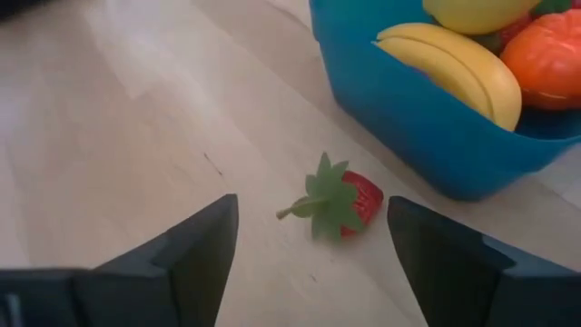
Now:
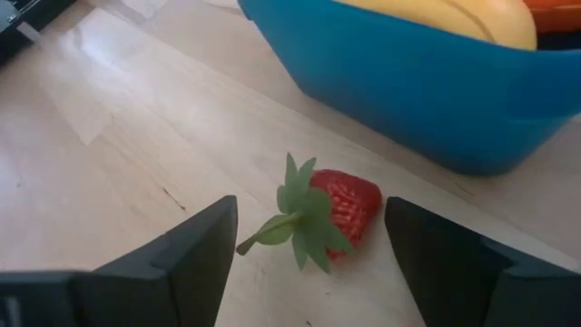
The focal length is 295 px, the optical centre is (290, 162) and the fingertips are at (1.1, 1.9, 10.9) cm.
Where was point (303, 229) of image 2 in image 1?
[324, 210]
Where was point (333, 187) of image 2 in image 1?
[357, 185]
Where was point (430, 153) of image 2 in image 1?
[425, 175]
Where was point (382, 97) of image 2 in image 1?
[404, 127]
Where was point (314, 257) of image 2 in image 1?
[328, 232]
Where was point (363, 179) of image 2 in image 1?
[373, 183]
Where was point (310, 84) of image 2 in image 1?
[347, 100]
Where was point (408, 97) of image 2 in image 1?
[423, 132]
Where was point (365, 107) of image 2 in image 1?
[387, 129]
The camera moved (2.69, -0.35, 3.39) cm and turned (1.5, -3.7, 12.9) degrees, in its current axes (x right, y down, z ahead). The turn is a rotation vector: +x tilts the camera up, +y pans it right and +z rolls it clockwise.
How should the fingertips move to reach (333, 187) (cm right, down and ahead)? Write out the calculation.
Match in image 1: (357, 185)
Lens distortion: small
With the camera's turn undone = (357, 185) rotated by (-1.5, 3.7, -12.9) degrees = (382, 175)
Disparity in x = 382 − 333 = 49 px
Pixels from centre = 382 − 290 = 92 px
Depth = (focal length × move right − pixels from centre × move ahead) / disparity = (295 × 2.69 − 92 × 3.39) / 49 = (793.55 − 311.88) / 49 = 481.67 / 49 = 9.8 cm
Right of the camera = (x − centre x) × depth / focal length = (333 − 290) × 9.8 / 295 = 1.4 cm
Down from the camera = (y − centre y) × depth / focal length = (187 − 162) × 9.8 / 295 = 0.8 cm
From the fingertips = (right, down, depth) − fingertips = (1.4, 0.8, 9.8) − (1.1, 1.9, 10.9) = (0.3, -1.1, -1.1) cm
Between the fingers? maybe
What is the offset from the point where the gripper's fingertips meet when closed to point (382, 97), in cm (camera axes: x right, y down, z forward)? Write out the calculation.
Match in image 1: (404, 127)
Lens distortion: small
With the camera's turn undone = (404, 127) rotated by (-1.5, 3.7, -12.9) degrees = (416, 107)
Disparity in x = 416 − 382 = 34 px
Pixels from centre = 416 − 290 = 126 px
Depth = (focal length × move right − pixels from centre × move ahead) / disparity = (295 × 2.69 − 126 × 3.39) / 34 = (793.55 − 427.14) / 34 = 366.41 / 34 = 10.8 cm
Right of the camera = (x − centre x) × depth / focal length = (382 − 290) × 10.8 / 295 = 3.4 cm
Down from the camera = (y − centre y) × depth / focal length = (97 − 162) × 10.8 / 295 = -2.4 cm
From the fingertips = (right, down, depth) − fingertips = (3.4, -2.4, 10.8) − (1.1, 1.9, 10.9) = (2.3, -4.3, -0.1) cm
Between the fingers? no
